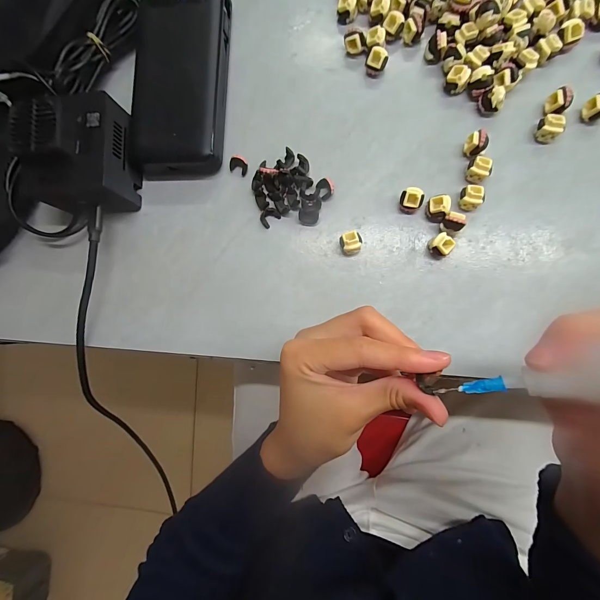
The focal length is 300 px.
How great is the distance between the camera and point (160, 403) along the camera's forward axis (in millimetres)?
1017

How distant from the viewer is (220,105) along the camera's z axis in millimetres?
251

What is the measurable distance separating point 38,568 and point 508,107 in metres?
1.71

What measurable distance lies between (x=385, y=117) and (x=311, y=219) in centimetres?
10.2

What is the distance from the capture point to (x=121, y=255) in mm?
268

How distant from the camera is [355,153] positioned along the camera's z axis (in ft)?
0.81

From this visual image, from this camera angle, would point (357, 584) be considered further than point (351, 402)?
Yes

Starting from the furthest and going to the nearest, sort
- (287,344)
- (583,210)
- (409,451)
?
(409,451) > (583,210) > (287,344)

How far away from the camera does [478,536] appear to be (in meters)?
0.31

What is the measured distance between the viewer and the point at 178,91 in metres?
0.25

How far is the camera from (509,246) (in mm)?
224

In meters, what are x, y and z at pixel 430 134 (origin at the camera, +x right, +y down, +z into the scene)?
(0.103, -0.129, 0.239)

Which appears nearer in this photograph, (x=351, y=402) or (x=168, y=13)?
(x=351, y=402)

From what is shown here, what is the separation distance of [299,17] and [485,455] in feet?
1.68

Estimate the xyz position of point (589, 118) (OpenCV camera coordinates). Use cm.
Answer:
(20.7, -12.9, 21.7)

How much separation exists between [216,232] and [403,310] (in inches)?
6.43

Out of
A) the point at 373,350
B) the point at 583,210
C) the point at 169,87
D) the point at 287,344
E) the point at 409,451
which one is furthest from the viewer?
the point at 409,451

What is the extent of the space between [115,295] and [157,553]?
23.6 centimetres

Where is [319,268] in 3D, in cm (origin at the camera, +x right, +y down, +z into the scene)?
(1.6, -2.5, 24.3)

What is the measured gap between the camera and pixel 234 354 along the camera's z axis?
24.1cm

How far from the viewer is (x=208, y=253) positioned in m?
0.26

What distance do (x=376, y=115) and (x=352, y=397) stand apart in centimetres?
22.0
